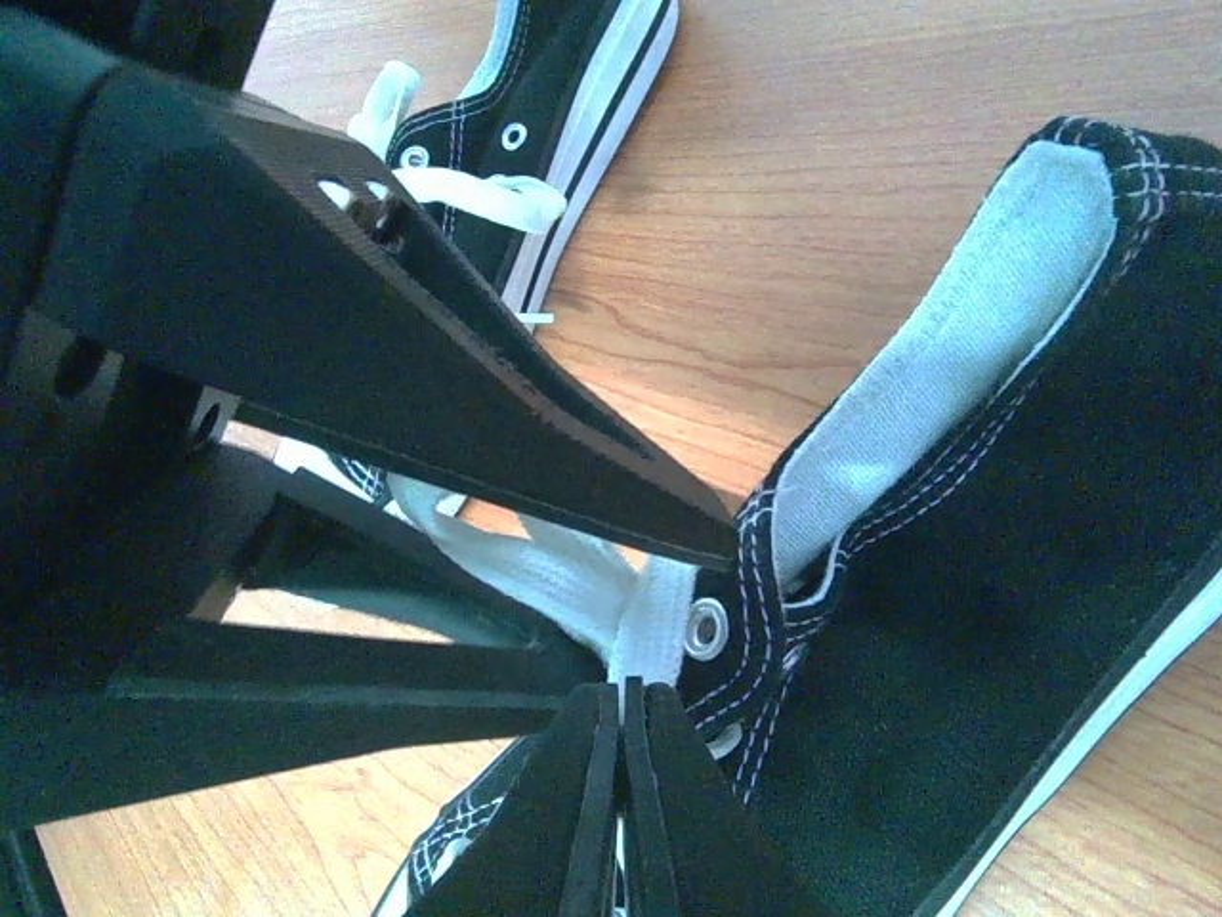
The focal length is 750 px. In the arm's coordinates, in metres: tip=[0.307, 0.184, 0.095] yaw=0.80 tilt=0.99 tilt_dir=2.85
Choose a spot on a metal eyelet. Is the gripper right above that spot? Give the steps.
Metal eyelet: at (707, 639)
Where the gripper would land: (795, 734)
Error right in the picture: about -0.001 m
Error up in the picture: about 0.014 m
Picture right, in the arm's axes = (cos(yaw), sin(yaw)) = (cos(0.80), sin(0.80)) = (0.697, 0.717)
Picture up, in the arm's axes = (-sin(yaw), cos(yaw)) = (-0.717, 0.697)
Move = error right * picture right + error up * picture up = -0.001 * (0.697, 0.717) + 0.014 * (-0.717, 0.697) = (-0.011, 0.009) m
New position = tip + move = (0.307, 0.184) + (-0.011, 0.009) = (0.296, 0.193) m
Length of the move = sqrt((-0.011)^2 + 0.009^2) = 0.014 m
Lined up (within 0.02 m)? 0.014 < 0.02, so yes
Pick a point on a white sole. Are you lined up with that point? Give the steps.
White sole: at (1066, 763)
Where the gripper would land: (795, 734)
Error right in the picture: about 0.042 m
Error up in the picture: about -0.005 m
Picture right, in the arm's axes = (cos(yaw), sin(yaw)) = (cos(0.80), sin(0.80)) = (0.697, 0.717)
Picture up, in the arm's axes = (-sin(yaw), cos(yaw)) = (-0.717, 0.697)
Move = error right * picture right + error up * picture up = 0.042 * (0.697, 0.717) + (-0.005) * (-0.717, 0.697) = (0.033, 0.027) m
New position = tip + move = (0.307, 0.184) + (0.033, 0.027) = (0.340, 0.211) m
Length of the move = sqrt(0.033^2 + 0.027^2) = 0.043 m
Lined up (within 0.02 m)? 0.043 >= 0.02, so no
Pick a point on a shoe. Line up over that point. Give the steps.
Shoe: at (982, 549)
Where the gripper would land: (795, 734)
Error right in the picture: about 0.037 m
Error up in the picture: about 0.029 m
Picture right, in the arm's axes = (cos(yaw), sin(yaw)) = (cos(0.80), sin(0.80)) = (0.697, 0.717)
Picture up, in the arm's axes = (-sin(yaw), cos(yaw)) = (-0.717, 0.697)
Move = error right * picture right + error up * picture up = 0.037 * (0.697, 0.717) + 0.029 * (-0.717, 0.697) = (0.005, 0.047) m
New position = tip + move = (0.307, 0.184) + (0.005, 0.047) = (0.312, 0.231) m
Length of the move = sqrt(0.005^2 + 0.047^2) = 0.047 m
Already lined up (within 0.02 m)? 0.047 >= 0.02, so no
